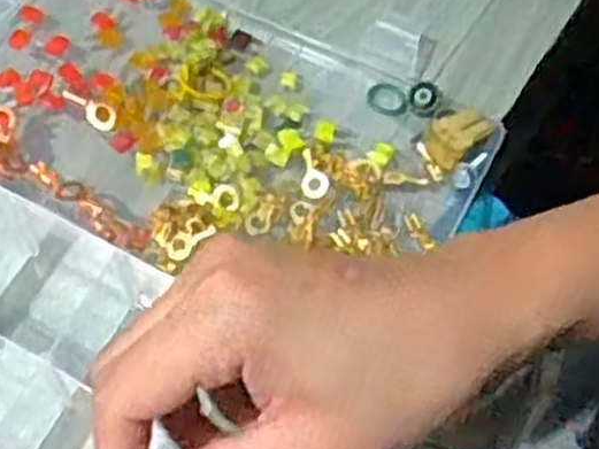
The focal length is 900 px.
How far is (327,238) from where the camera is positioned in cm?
39.8

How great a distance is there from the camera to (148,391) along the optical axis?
0.780 feet

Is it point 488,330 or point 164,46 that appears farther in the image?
point 164,46

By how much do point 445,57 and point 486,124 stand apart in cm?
5.3

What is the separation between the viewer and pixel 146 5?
0.473 meters

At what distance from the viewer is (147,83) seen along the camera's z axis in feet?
1.425

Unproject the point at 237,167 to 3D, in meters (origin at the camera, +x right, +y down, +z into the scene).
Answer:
(-0.028, -0.026, 0.407)

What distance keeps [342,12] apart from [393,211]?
0.126 metres

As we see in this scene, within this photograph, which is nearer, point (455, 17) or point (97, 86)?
point (97, 86)

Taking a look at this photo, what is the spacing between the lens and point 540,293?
27.3cm

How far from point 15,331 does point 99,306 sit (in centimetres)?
3.9

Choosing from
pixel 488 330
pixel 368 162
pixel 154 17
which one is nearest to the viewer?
pixel 488 330

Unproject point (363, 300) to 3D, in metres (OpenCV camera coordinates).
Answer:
(0.017, 0.020, 0.246)

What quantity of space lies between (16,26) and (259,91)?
0.423ft

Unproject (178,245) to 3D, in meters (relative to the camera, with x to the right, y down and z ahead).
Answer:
(-0.052, 0.009, 0.382)

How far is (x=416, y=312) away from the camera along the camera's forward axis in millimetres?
249

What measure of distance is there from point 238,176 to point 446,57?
5.45 inches

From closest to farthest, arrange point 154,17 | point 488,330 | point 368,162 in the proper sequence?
1. point 488,330
2. point 368,162
3. point 154,17

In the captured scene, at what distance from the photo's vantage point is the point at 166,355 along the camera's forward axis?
23.8 cm

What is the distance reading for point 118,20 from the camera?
0.467 metres

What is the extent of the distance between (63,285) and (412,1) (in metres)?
0.241

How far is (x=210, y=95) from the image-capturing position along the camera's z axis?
1.410ft

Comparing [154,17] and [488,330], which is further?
[154,17]
